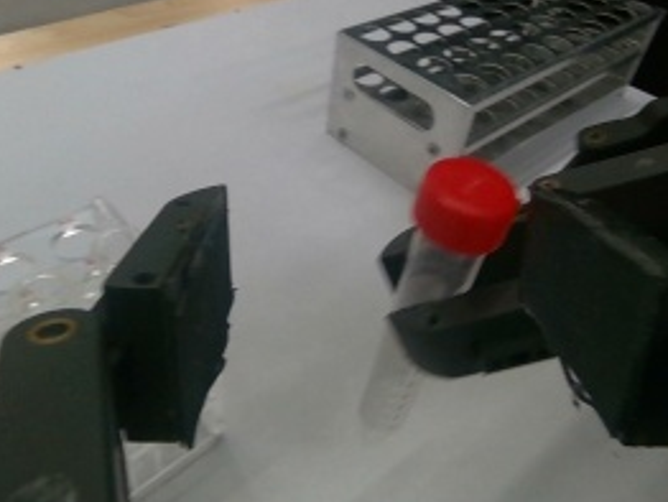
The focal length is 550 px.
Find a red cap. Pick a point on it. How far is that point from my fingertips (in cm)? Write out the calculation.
Where the fingertips would meet: at (371, 250), depth ≈ 11.2 cm
Red cap: at (465, 202), depth ≈ 11.1 cm
Forward = object depth - fingertip depth = 11.1 - 11.2 = -0.1 cm
Right of the fingertips ≈ 1.9 cm
Down from the fingertips ≈ -1.0 cm
Straight-line distance = √(forward² + right² + down²) = √((-0.1)² + 1.9² + (-1.0)²) = 2.1 cm
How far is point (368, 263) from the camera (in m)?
0.29
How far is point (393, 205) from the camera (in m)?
0.33
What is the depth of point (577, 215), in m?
0.08
